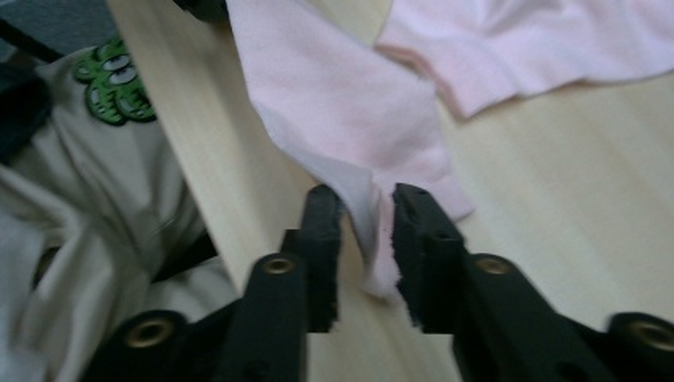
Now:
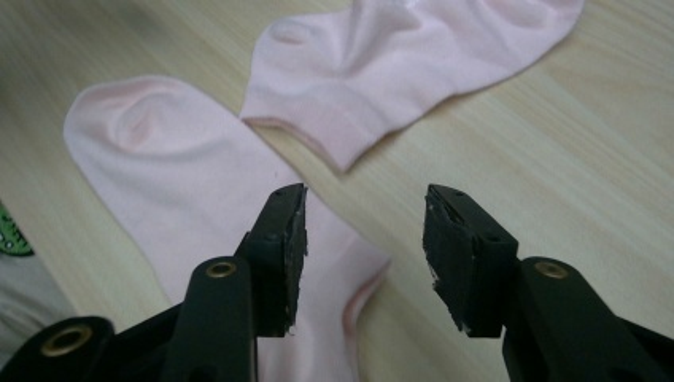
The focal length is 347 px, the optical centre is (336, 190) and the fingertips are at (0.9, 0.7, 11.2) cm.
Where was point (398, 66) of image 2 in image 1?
[535, 40]
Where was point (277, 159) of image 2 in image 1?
[409, 87]
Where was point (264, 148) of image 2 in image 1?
[395, 74]
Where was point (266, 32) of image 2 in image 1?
out of view
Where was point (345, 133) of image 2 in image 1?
[475, 84]
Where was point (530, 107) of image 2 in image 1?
[649, 113]
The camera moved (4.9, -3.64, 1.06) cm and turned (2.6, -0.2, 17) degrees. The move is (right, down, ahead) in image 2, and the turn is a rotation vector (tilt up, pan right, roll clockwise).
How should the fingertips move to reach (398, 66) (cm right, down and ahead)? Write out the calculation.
Same point in image 1: (535, 40)
Lens distortion: small
Corrected for the turn = (535, 40) rotated by (-2.6, 0.2, -17) degrees = (483, 8)
Shift in x = 483 - 398 = 85 px
Pixels from centre = 483 - 336 = 147 px
Depth = (focal length × move right - pixels from centre × move ahead) / shift = (347 × 4.9 - 147 × 1.06) / 85 = (1700.3 - 155.82) / 85 = 1544.48 / 85 = 18.2 cm
Right of the camera = (x - centre x) × depth / focal length = (398 - 336) × 18.2 / 347 = 3.3 cm
Down from the camera = (y - centre y) × depth / focal length = (66 - 190) × 18.2 / 347 = -6.5 cm
Offset = (right, down, depth) - fingertips = (3.3, -6.5, 18.2) - (0.9, 0.7, 11.2) = (2.4, -7.2, 7.0) cm
Would closing now pinch that exact spot? no
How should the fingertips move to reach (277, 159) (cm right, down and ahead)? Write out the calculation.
Same point in image 1: (409, 87)
Lens distortion: small
Corrected for the turn = (409, 87) rotated by (-2.6, 0.2, -17) degrees = (379, 87)
Shift in x = 379 - 277 = 102 px
Pixels from centre = 379 - 336 = 43 px
Depth = (focal length × move right - pixels from centre × move ahead) / shift = (347 × 4.9 - 43 × 1.06) / 102 = (1700.3 - 45.58) / 102 = 1654.72 / 102 = 16.2 cm
Right of the camera = (x - centre x) × depth / focal length = (277 - 336) × 16.2 / 347 = -2.8 cm
Down from the camera = (y - centre y) × depth / focal length = (159 - 190) × 16.2 / 347 = -1.4 cm
Offset = (right, down, depth) - fingertips = (-2.8, -1.4, 16.2) - (0.9, 0.7, 11.2) = (-3.7, -2.1, 5.0) cm
Would closing now pinch that exact spot? no
